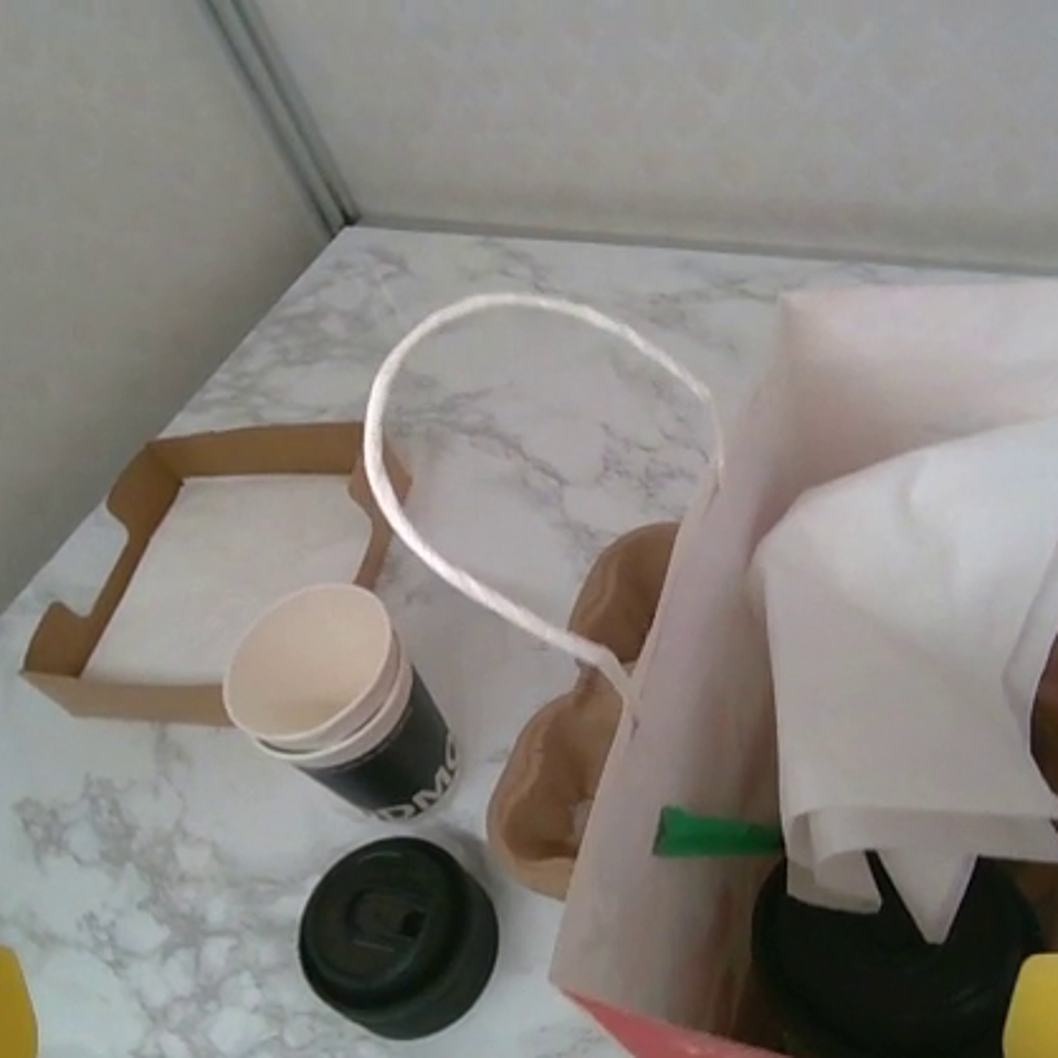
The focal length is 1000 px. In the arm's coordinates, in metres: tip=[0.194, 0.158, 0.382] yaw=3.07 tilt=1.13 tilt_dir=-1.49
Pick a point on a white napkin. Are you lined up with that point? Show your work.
White napkin: pixel (932, 646)
Spot straight below the gripper: below the picture
Error right in the picture ≈ 0.072 m
Error up in the picture ≈ 0.148 m
Picture right, in the arm's axes = (cos(yaw), sin(yaw)) = (cos(3.07), sin(3.07)) = (-0.997, 0.072)
Picture up, in the arm's axes = (-sin(yaw), cos(yaw)) = (-0.072, -0.997)
Move = error right × picture right + error up × picture up = 0.072 × (-0.997, 0.072) + 0.148 × (-0.072, -0.997) = (-0.082, -0.142) m
New position = tip + move = (0.194, 0.158) + (-0.082, -0.142) = (0.112, 0.016) m
Distance to move = √((-0.082)² + (-0.142)²) = 0.164 m
Lined up (within 0.02 m)? 0.164 ≥ 0.02, so no
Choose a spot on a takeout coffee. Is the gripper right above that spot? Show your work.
Takeout coffee: pixel (894, 958)
Spot straight below the gripper: below the picture
Error right in the picture ≈ 0.044 m
Error up in the picture ≈ 0.077 m
Picture right, in the arm's axes = (cos(yaw), sin(yaw)) = (cos(3.07), sin(3.07)) = (-0.997, 0.072)
Picture up, in the arm's axes = (-sin(yaw), cos(yaw)) = (-0.072, -0.997)
Move = error right × picture right + error up × picture up = 0.044 × (-0.997, 0.072) + 0.077 × (-0.072, -0.997) = (-0.049, -0.074) m
New position = tip + move = (0.194, 0.158) + (-0.049, -0.074) = (0.145, 0.084) m
Distance to move = √((-0.049)² + (-0.074)²) = 0.089 m
Lined up (within 0.02 m)? 0.089 ≥ 0.02, so no
